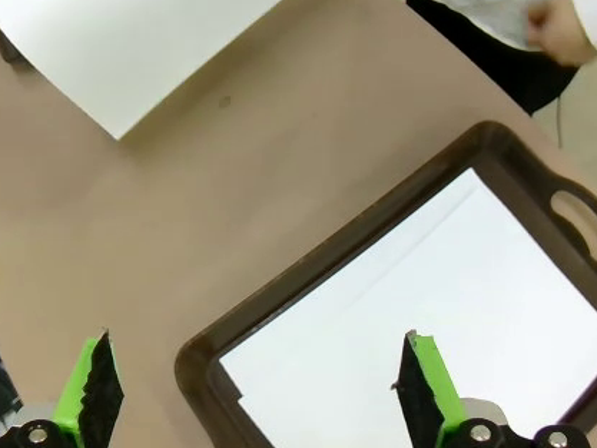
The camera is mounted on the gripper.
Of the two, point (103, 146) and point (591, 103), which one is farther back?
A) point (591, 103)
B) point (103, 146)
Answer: A)
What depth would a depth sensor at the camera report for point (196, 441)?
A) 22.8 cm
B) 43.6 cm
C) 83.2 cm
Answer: B)
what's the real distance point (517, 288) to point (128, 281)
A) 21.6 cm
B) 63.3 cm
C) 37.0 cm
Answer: C)
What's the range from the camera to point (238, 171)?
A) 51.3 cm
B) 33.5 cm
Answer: A)
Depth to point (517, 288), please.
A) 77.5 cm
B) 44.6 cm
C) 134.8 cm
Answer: B)
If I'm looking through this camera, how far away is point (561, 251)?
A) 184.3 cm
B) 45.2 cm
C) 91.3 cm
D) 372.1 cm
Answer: B)
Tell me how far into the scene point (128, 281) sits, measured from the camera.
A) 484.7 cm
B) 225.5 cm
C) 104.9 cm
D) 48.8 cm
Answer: D)
